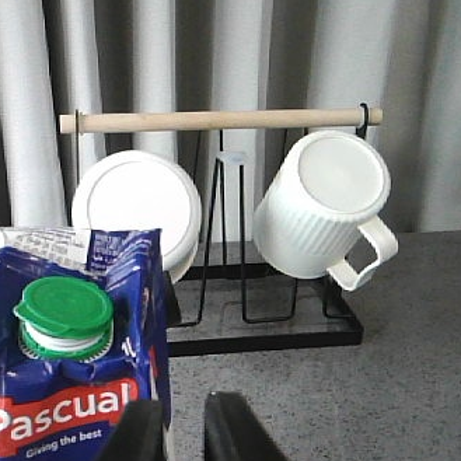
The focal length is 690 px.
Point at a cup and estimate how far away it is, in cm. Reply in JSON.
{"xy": [329, 188], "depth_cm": 48.2}
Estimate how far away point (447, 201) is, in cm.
76.9
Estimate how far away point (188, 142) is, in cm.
67.9
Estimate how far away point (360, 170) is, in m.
0.490
